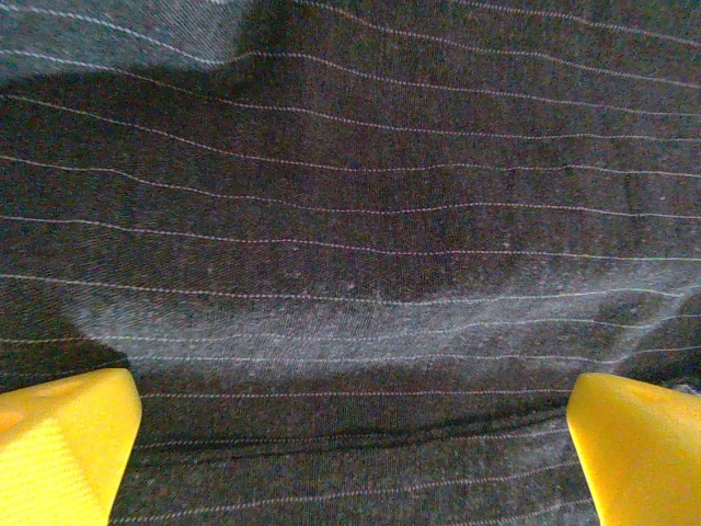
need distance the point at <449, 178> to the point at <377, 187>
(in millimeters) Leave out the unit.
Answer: 21
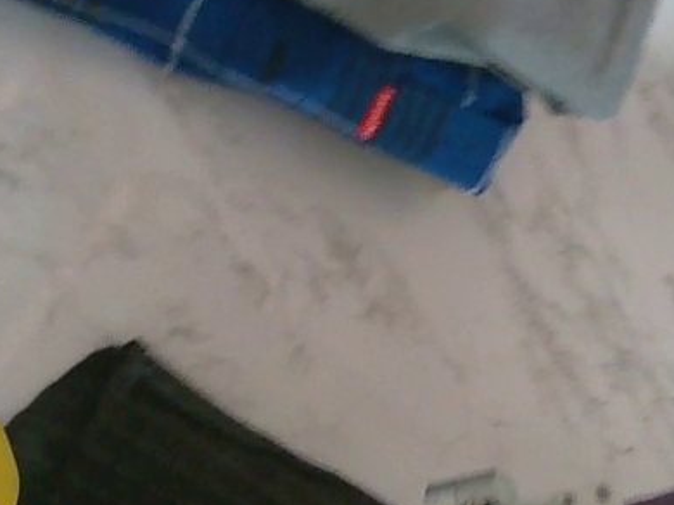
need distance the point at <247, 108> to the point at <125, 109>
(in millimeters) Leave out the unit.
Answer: 62
